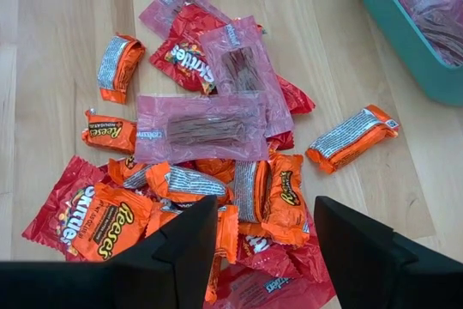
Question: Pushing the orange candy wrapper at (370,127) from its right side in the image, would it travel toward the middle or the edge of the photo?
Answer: The middle

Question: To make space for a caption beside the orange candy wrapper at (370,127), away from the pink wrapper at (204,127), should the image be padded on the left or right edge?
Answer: Right

